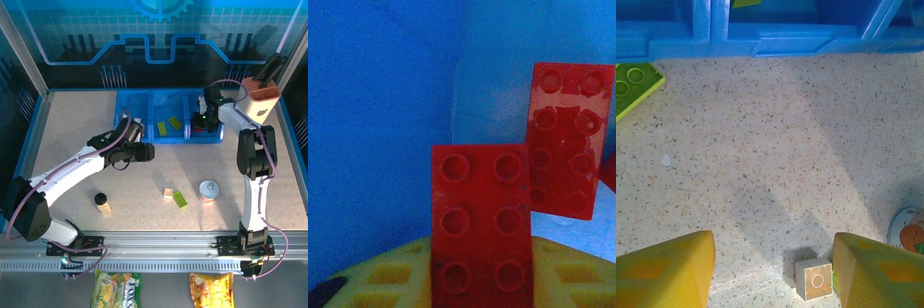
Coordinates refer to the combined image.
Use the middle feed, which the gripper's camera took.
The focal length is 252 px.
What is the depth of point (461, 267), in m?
0.076
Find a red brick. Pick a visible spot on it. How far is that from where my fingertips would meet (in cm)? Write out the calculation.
Where the fingertips would meet: pixel (482, 249), depth ~ 9.3 cm
Red brick: pixel (482, 221), depth ~ 7.7 cm
Ahead = object depth - fingertip depth = 7.7 - 9.3 = -1.6 cm
Right of the fingertips ~ 0.0 cm
Down from the fingertips ~ -1.5 cm
Straight-line distance = sqrt(ahead**2 + right**2 + down**2) = sqrt((-1.6)**2 + 0.0**2 + (-1.5)**2) = 2.2 cm
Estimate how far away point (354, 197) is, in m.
0.074
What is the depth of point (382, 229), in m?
0.088
